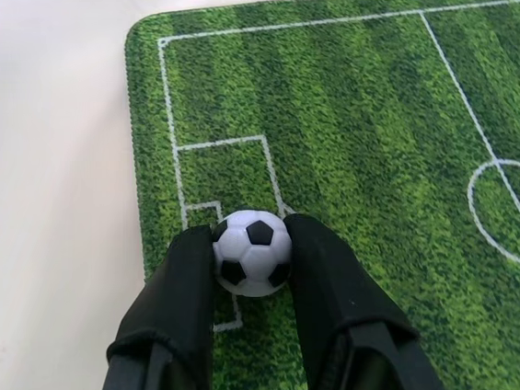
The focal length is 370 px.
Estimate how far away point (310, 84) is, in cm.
13.2
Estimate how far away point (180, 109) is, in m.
0.124
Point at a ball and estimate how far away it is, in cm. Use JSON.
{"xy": [251, 239], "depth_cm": 8.6}
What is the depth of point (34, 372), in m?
0.098
